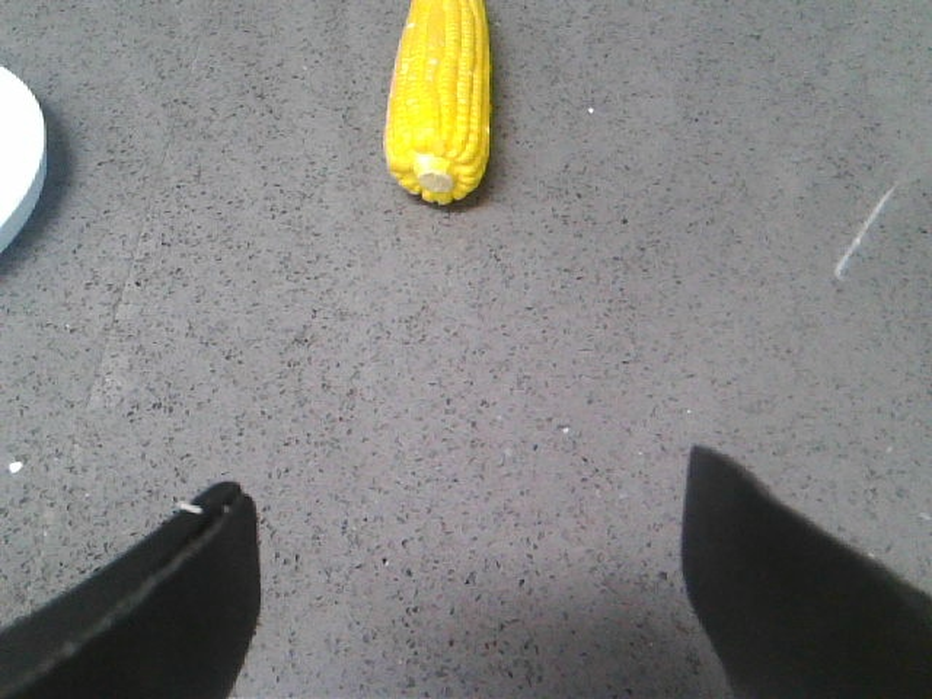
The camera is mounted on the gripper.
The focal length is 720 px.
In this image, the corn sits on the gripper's left.
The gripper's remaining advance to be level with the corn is 26 cm.
